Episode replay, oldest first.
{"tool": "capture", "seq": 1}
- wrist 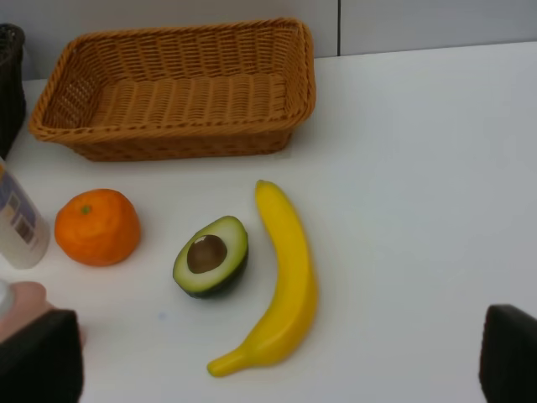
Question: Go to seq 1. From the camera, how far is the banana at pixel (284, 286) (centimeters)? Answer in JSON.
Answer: {"estimate_cm": 40.7}

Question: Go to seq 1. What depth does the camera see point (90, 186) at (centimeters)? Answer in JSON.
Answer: {"estimate_cm": 55.4}

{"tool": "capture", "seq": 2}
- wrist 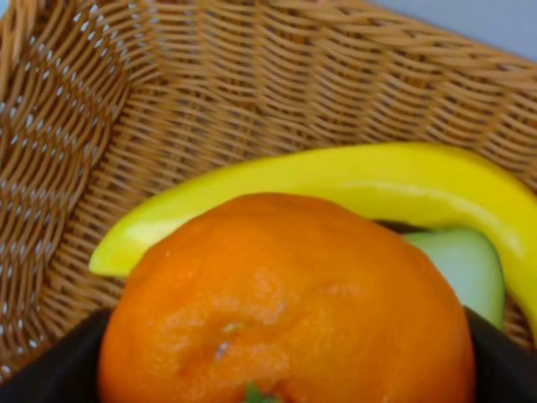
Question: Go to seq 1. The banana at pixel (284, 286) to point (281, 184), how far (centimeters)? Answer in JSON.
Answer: {"estimate_cm": 14.9}

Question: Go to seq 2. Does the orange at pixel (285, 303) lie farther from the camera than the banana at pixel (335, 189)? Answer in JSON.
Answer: {"estimate": false}

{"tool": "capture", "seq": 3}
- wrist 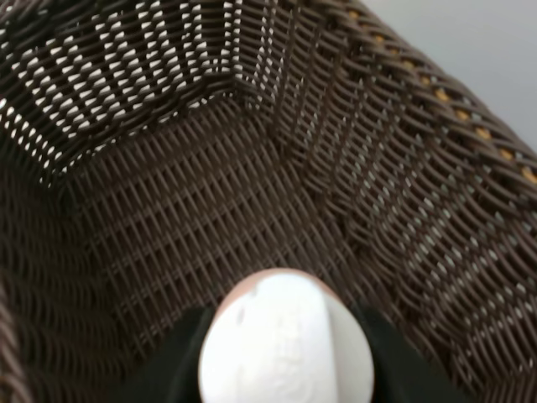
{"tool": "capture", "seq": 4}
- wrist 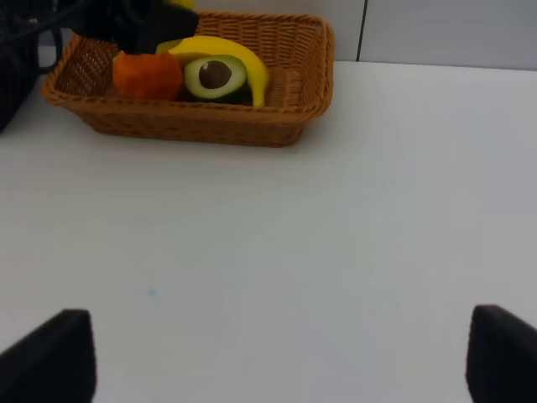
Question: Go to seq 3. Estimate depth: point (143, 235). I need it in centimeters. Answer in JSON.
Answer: {"estimate_cm": 27.9}

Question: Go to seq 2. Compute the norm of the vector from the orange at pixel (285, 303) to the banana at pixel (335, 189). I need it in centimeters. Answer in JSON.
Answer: {"estimate_cm": 11.5}

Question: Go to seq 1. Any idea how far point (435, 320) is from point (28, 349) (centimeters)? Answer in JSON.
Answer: {"estimate_cm": 36.9}

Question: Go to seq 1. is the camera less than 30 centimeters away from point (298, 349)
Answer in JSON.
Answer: {"estimate": false}

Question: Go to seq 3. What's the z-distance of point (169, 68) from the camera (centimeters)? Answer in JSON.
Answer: {"estimate_cm": 30.2}

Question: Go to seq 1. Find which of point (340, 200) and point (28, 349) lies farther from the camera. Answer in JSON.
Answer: {"estimate": "point (340, 200)"}

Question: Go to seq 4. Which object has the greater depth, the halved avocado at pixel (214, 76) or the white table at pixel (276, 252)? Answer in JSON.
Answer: {"estimate": "halved avocado"}

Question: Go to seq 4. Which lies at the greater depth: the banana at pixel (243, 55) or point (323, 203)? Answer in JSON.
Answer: {"estimate": "banana at pixel (243, 55)"}

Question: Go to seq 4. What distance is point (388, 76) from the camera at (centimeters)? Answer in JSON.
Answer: {"estimate_cm": 65.8}

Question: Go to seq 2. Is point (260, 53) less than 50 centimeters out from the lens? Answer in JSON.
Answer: {"estimate": true}

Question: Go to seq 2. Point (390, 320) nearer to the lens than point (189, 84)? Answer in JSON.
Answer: {"estimate": true}

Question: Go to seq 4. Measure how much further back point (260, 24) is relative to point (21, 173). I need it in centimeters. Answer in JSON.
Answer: {"estimate_cm": 8.5}

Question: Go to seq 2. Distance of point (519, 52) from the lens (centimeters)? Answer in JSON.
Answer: {"estimate_cm": 18.8}

